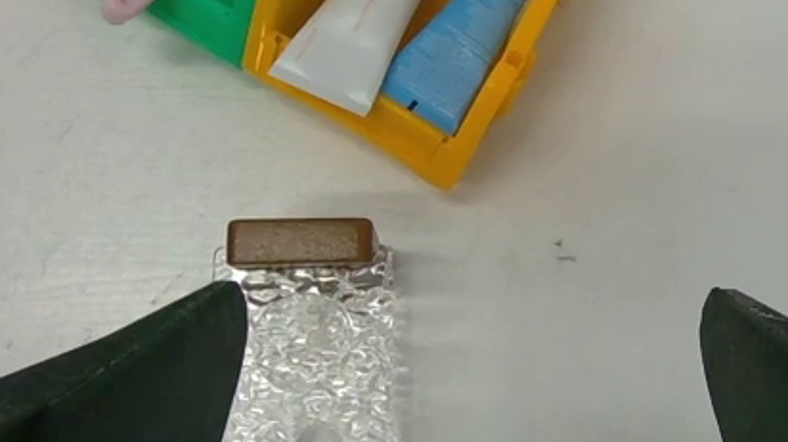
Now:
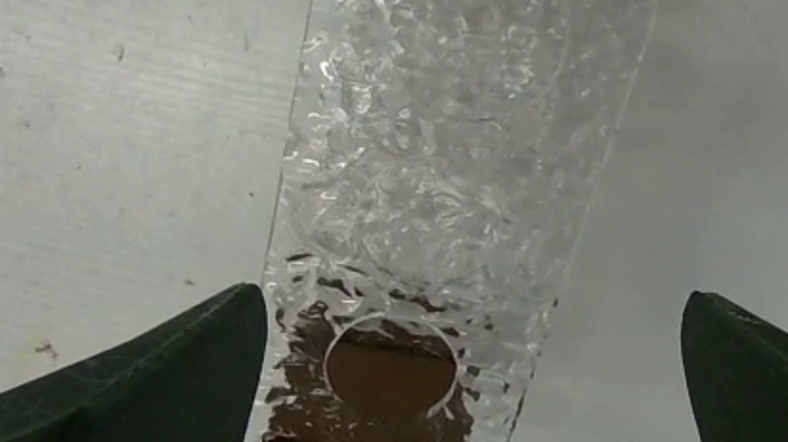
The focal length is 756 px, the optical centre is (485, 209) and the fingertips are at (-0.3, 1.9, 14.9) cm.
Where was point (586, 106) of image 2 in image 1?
[377, 378]
